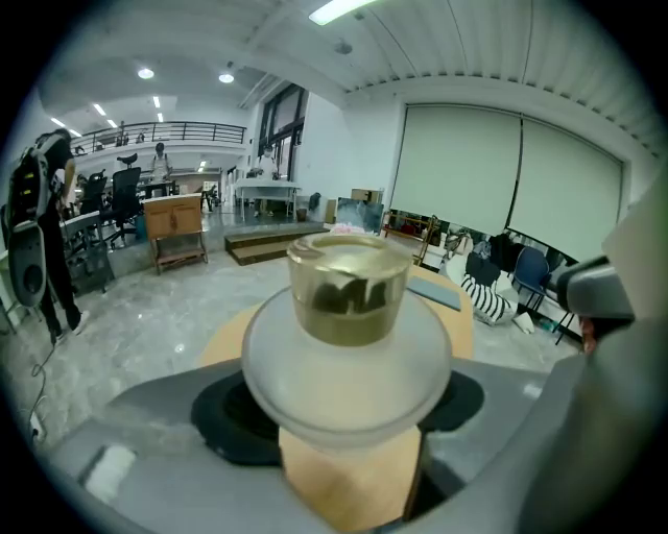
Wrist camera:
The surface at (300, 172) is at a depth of 3.09 meters.
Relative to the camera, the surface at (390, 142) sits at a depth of 1.82 meters.
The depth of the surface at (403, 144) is 1.84 meters.
